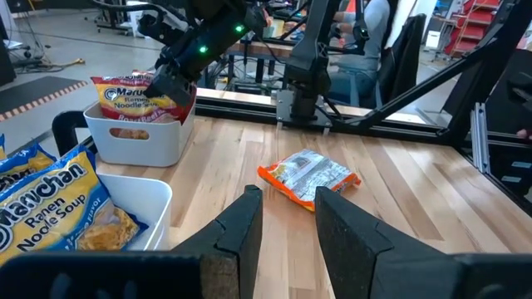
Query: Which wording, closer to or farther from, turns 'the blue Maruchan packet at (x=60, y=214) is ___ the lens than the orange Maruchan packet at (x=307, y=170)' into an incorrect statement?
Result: farther from
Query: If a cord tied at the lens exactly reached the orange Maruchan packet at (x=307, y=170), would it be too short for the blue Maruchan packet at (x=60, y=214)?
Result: no
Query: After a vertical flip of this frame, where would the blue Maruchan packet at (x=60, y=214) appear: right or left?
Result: left
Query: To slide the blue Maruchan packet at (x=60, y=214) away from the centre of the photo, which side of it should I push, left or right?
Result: right
